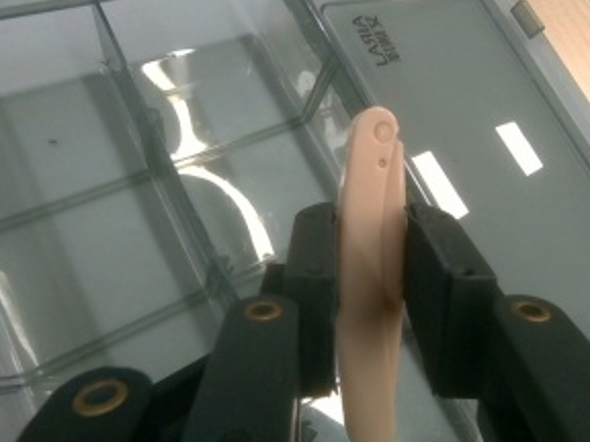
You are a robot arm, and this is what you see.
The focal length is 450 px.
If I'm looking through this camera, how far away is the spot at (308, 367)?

Close to 0.073 metres.

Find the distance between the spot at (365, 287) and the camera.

Around 0.088 metres.

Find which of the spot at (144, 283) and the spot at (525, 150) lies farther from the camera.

The spot at (525, 150) sits farther back.

